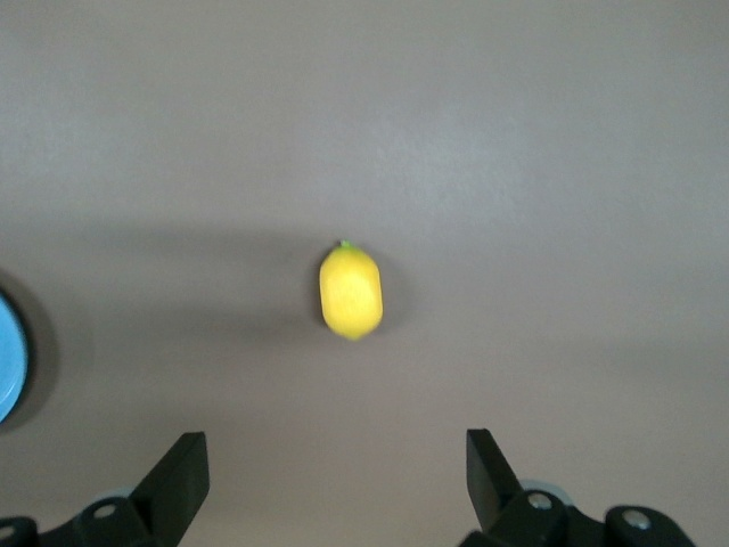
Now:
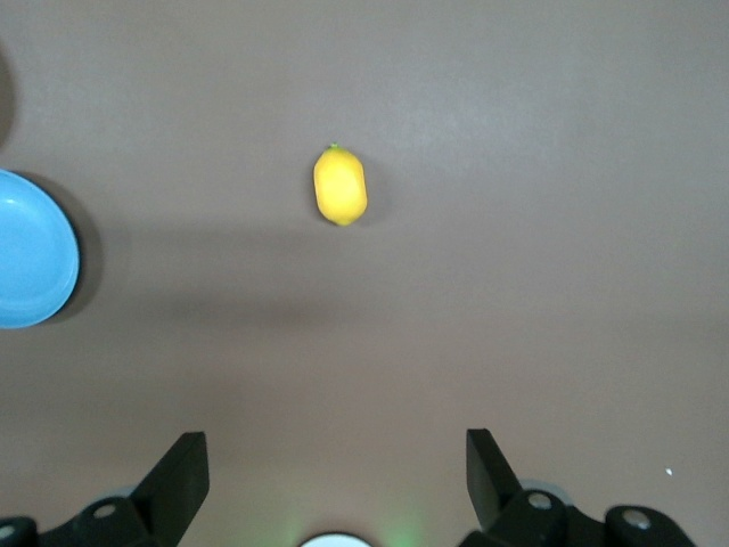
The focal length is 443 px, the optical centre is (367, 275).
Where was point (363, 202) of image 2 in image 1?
[378, 314]
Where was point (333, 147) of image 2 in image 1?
[344, 246]
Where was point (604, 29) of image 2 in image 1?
[664, 121]
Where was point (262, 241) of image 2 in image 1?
[252, 346]
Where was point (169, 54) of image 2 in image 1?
[152, 126]
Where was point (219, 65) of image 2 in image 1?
[212, 142]
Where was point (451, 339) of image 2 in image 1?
hidden
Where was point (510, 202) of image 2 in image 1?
[550, 312]
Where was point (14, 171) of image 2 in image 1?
out of view
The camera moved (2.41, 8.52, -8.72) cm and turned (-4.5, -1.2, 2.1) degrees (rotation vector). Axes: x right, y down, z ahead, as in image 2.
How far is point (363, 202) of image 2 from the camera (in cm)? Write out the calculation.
Match in image 1: (378, 314)
Lens distortion: small
With the camera's turn undone = (378, 314) rotated by (4.5, 1.2, -2.1) degrees = (388, 279)
Disparity in y = 279 - 202 = 77 px
Pixels from centre = 279 - 275 = 4 px
Depth = (focal length · move down - pixels from centre · move ahead) / disparity = (443 · 8.52 - 4 · (-8.72)) / 77 = (3774.36 - (-34.88)) / 77 = 3809.24 / 77 = 49.5 cm
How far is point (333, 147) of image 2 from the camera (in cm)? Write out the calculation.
Match in image 1: (344, 246)
Lens distortion: small
With the camera's turn undone = (344, 246) rotated by (4.5, 1.2, -2.1) degrees = (351, 212)
Disparity in y = 212 - 147 = 65 px
Pixels from centre = 212 - 275 = -63 px
Depth = (focal length · move down - pixels from centre · move ahead) / disparity = (443 · 8.52 - (-63) · (-8.72)) / 65 = (3774.36 - 549.36) / 65 = 3225 / 65 = 49.6 cm
